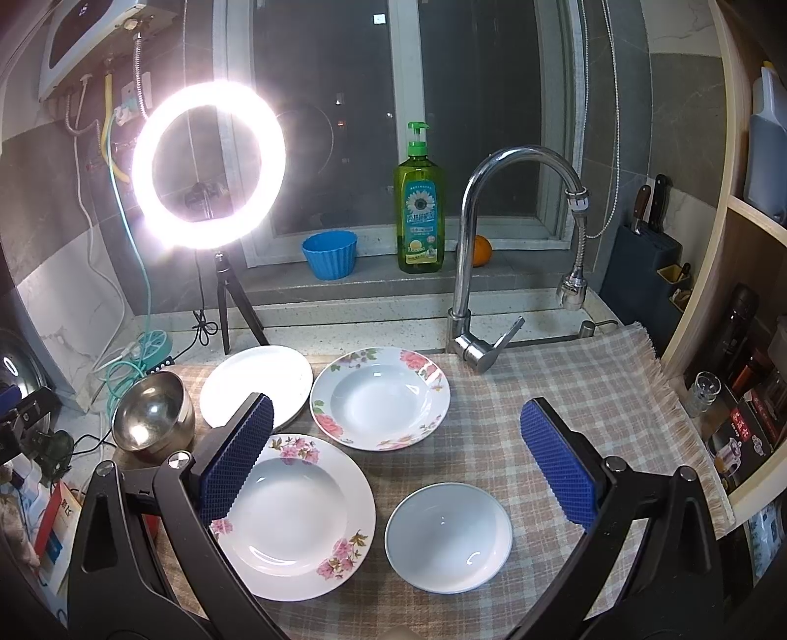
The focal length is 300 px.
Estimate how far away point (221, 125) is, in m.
0.464
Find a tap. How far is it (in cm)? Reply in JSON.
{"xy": [476, 352], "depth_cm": 41.9}
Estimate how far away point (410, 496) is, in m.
0.240
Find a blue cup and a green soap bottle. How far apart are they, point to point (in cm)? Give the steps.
Blue cup: pixel (329, 252), depth ~ 54.1 cm
Green soap bottle: pixel (416, 178), depth ~ 48.2 cm
Offset in the image plane ~ 19.7 cm
Depth offset = 54.1 - 48.2 = 5.9 cm
Total distance = sqrt(offset in the image plane**2 + depth offset**2) = sqrt(19.7**2 + 5.9**2) = 20.6 cm
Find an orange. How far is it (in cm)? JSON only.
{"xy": [482, 261], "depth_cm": 58.3}
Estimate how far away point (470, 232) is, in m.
0.366
